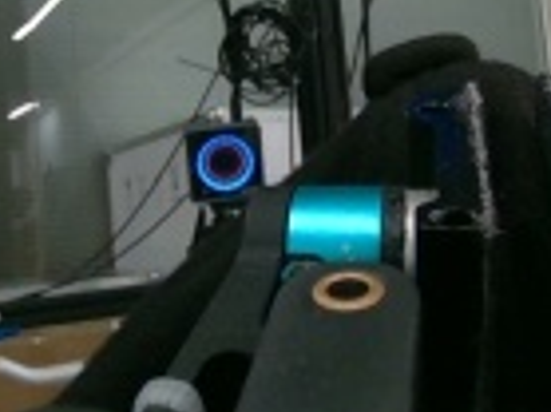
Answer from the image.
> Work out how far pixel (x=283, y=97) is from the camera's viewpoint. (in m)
Estimated at 1.61 m.
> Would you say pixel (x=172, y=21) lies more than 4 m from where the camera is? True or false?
False
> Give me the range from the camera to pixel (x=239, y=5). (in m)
Close to 1.67 m.
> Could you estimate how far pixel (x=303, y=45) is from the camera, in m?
About 1.56 m from the camera.
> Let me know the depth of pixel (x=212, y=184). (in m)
Estimated at 1.49 m.
